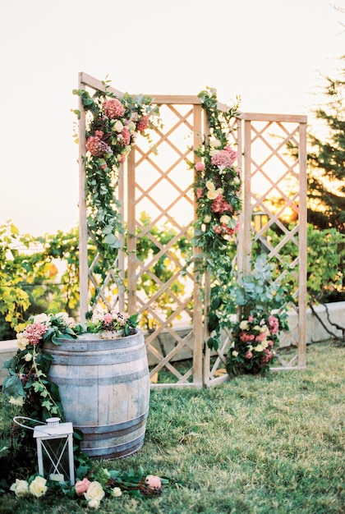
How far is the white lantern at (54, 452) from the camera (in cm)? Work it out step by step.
Edges: (69, 422), (72, 485)
Physical size ≈ 26.5 cm
Size in pixels = √((72 - 69)² + (485 - 422)²) = 63 px
Focal length ≈ 530 px
Depth = focal length · physical size / size in pixels = 530 · 26.5 / 63 = 222.9 cm
